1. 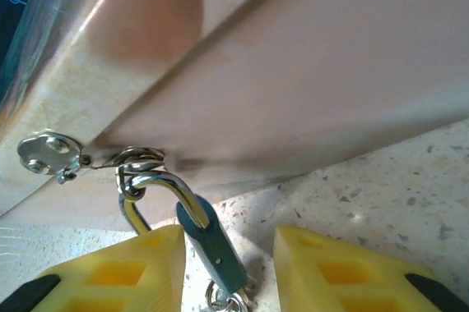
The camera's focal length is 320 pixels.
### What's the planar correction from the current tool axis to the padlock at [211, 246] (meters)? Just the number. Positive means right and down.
[-0.005, 0.006]

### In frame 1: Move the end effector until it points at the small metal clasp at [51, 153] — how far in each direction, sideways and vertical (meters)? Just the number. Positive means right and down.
[-0.043, -0.031]

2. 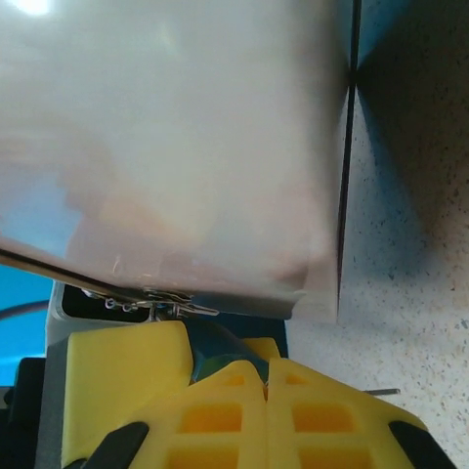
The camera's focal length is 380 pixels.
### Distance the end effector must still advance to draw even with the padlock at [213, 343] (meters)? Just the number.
0.010

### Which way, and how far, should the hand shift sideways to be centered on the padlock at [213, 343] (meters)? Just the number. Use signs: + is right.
-0.014

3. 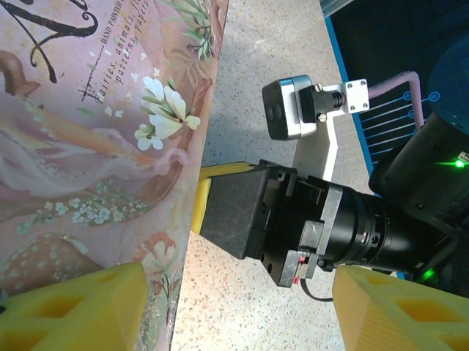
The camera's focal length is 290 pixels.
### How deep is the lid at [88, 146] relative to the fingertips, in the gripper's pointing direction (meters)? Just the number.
0.013

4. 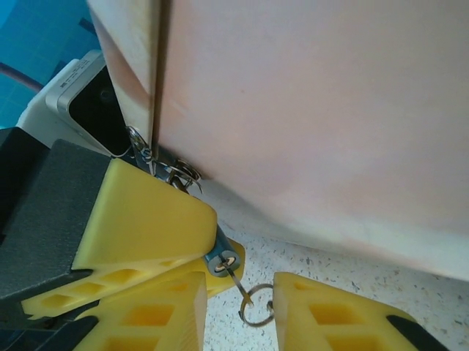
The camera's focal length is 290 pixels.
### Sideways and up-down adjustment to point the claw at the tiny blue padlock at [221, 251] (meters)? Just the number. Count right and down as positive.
[-0.006, -0.011]

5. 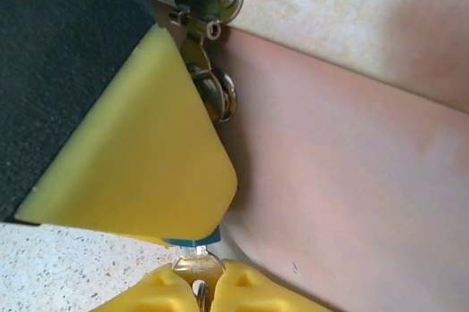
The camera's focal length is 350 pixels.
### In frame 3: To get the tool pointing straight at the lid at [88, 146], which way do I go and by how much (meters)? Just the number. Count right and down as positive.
[-0.046, -0.041]

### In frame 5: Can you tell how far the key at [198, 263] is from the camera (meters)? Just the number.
0.088

